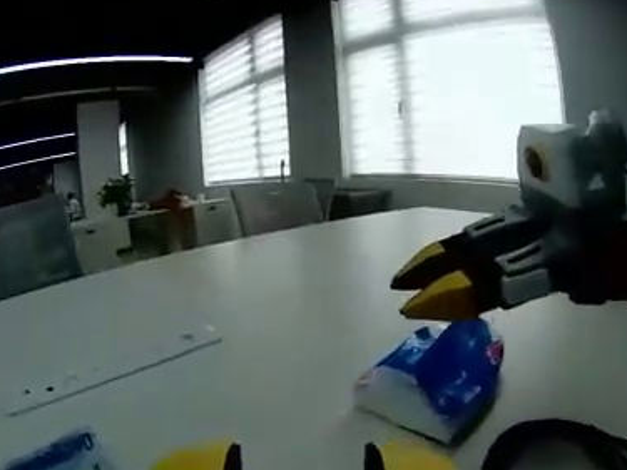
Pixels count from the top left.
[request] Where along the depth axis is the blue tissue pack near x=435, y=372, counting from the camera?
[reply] Depth: 26.6 cm.
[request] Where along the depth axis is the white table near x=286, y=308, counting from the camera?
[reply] Depth: 53.0 cm.
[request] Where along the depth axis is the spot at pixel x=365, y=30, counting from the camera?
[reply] Depth: 250.1 cm.
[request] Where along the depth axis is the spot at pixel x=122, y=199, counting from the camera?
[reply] Depth: 335.4 cm.
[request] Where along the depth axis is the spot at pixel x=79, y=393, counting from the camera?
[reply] Depth: 29.8 cm.
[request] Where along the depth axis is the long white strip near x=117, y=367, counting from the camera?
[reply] Depth: 35.9 cm.
